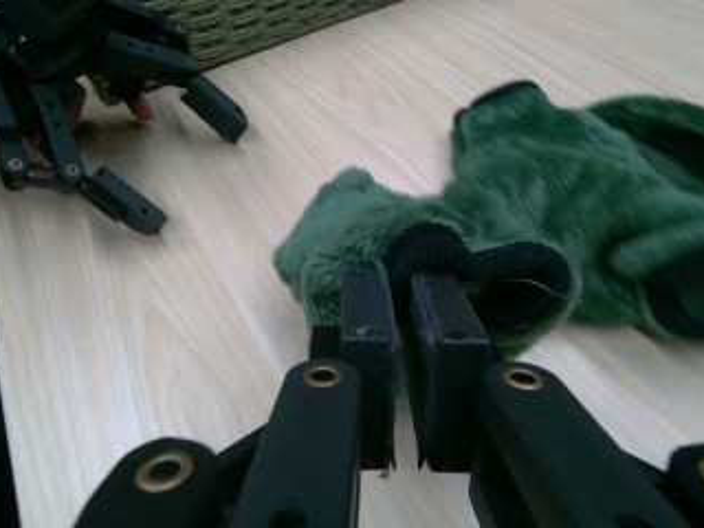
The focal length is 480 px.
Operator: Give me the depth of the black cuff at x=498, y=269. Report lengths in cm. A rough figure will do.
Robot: Depth: 11 cm.
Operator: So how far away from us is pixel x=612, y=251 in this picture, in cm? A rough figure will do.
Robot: Roughly 19 cm from the viewpoint.
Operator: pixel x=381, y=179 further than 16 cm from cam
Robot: Yes
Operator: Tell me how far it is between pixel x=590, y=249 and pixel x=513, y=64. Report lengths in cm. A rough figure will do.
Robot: About 20 cm.
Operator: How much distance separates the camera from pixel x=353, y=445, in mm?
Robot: Somewhere near 56 mm.
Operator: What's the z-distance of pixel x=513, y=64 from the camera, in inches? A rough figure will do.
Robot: Its depth is about 13 in.
